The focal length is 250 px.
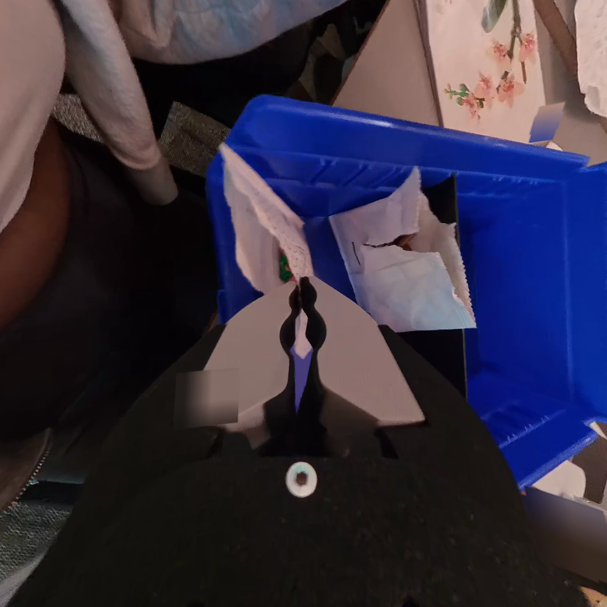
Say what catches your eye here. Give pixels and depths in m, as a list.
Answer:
- torn white paper bag (262, 229): 0.128 m
- blue bin (410, 131): 0.118 m

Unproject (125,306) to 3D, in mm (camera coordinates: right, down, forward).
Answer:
(-155, 2, 222)

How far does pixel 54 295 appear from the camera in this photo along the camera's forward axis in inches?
6.82

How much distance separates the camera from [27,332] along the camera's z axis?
167mm

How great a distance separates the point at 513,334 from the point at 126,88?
380mm

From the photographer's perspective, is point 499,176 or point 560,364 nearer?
point 499,176

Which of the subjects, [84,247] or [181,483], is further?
[84,247]

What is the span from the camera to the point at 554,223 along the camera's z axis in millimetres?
225

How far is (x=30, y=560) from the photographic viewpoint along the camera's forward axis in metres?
0.612

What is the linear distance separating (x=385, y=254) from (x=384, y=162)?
55mm

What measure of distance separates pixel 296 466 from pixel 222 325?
5.7 centimetres

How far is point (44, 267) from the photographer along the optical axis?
0.537ft

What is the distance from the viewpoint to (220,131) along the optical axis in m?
0.830

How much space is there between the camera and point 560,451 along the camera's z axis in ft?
0.596

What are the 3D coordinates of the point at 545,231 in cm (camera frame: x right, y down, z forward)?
(22.0, -6.6, 23.1)

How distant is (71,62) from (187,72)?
0.082 m

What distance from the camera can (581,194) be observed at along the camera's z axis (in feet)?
0.683

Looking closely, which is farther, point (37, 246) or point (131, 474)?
point (37, 246)
